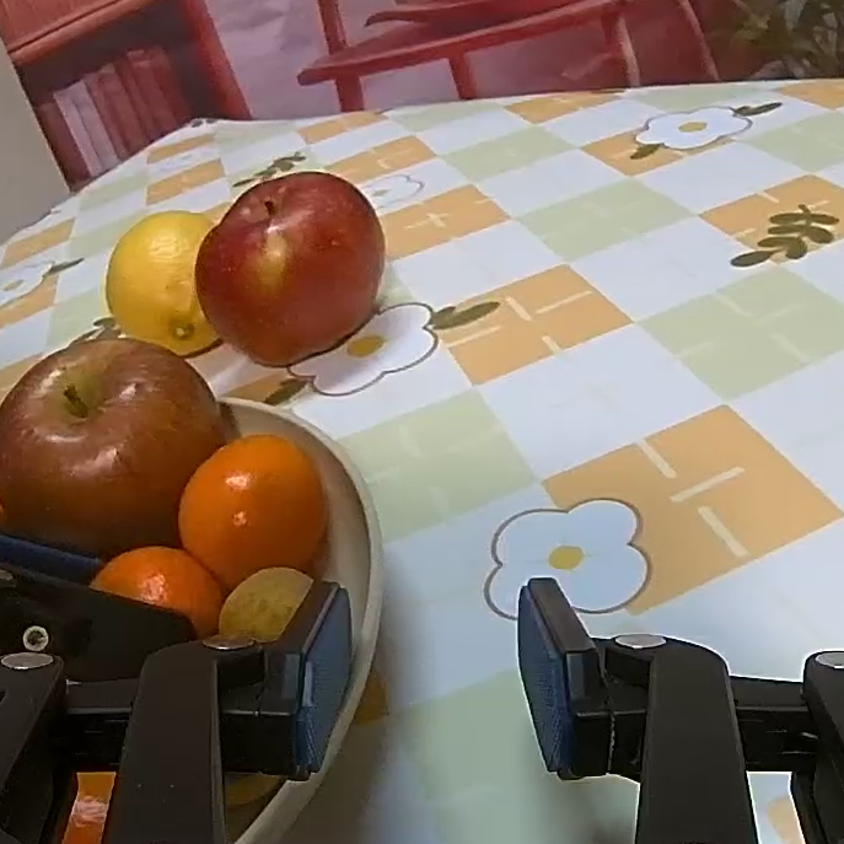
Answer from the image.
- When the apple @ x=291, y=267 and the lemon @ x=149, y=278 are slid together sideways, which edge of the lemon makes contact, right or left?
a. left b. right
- b.
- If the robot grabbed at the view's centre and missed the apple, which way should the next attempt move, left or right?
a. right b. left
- b.
